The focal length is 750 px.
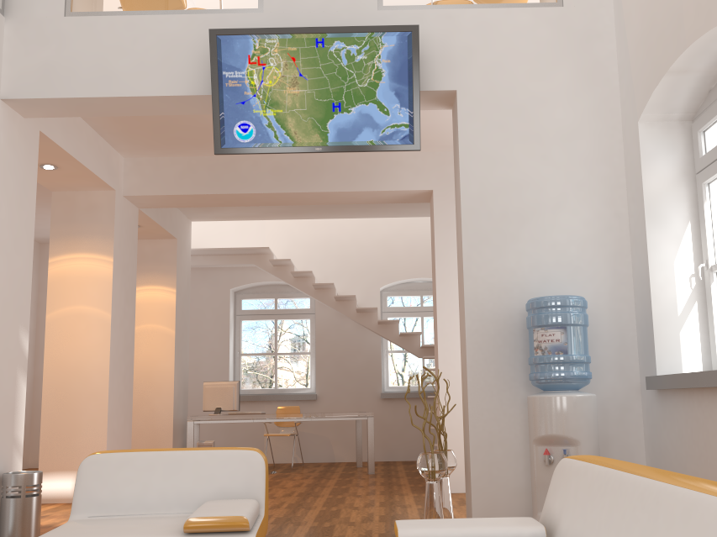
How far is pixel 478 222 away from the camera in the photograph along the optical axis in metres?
4.99

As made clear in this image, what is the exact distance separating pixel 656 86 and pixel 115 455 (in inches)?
144

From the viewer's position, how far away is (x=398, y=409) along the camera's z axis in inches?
436

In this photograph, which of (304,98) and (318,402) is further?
(318,402)

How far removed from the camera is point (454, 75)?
5.18m

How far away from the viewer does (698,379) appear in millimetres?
3726

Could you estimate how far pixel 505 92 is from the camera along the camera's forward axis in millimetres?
5141

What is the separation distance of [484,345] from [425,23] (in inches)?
90.0

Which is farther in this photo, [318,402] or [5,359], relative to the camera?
[318,402]

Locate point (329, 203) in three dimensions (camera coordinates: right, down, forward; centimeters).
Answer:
(-31, -69, 805)

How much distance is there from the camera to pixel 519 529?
2621mm

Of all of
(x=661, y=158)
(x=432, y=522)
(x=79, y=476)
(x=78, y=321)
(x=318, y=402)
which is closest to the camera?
(x=432, y=522)

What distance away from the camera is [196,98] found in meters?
5.27

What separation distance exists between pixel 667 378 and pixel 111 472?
3.00 metres

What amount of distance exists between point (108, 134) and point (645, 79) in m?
4.81

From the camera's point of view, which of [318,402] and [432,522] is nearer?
[432,522]

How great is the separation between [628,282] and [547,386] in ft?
3.29

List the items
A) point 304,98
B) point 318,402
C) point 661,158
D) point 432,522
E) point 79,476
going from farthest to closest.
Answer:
point 318,402
point 304,98
point 661,158
point 79,476
point 432,522

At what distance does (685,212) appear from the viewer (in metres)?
4.64

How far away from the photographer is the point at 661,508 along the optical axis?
186 centimetres

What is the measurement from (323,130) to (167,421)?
216 inches

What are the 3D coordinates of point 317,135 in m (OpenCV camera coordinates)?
(-0.28, -0.89, 5.04)

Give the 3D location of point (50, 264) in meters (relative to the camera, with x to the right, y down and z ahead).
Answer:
(-3.00, -0.04, 7.35)
